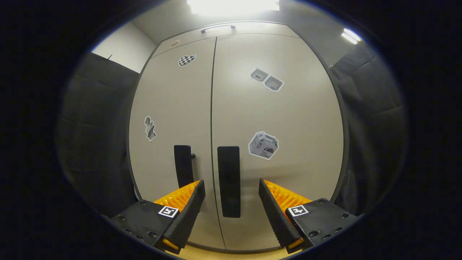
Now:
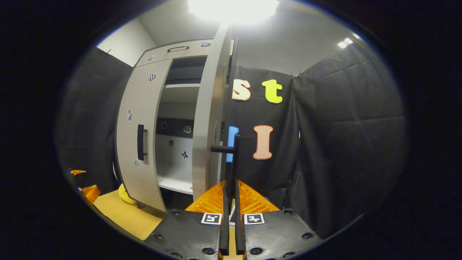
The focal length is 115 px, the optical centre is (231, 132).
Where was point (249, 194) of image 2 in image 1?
on the gripper
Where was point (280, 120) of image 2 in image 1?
hidden
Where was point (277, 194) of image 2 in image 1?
hidden
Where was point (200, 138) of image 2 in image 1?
moved
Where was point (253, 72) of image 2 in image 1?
hidden
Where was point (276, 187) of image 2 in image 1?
hidden
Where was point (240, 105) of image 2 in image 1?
hidden
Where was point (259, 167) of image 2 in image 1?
hidden
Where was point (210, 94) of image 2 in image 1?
moved
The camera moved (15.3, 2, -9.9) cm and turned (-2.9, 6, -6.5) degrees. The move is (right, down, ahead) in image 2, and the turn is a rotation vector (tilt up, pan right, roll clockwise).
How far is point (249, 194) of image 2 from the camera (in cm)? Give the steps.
Match in image 1: it moves with the camera, so can't triangulate
Estimated depth ≈ 9.5 cm
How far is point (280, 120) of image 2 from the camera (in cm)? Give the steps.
Match in image 1: hidden, so can't triangulate
Estimated depth ≈ 72.5 cm
